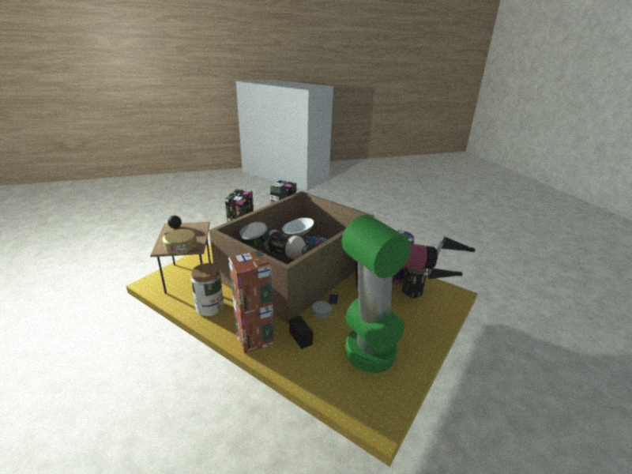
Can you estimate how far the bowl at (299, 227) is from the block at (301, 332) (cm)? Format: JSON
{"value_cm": 39.7}
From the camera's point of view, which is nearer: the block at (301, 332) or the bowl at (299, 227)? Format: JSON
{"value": "block"}
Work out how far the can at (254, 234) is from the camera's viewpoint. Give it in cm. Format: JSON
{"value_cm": 104.3}
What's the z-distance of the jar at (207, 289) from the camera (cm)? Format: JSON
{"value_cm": 92.4}
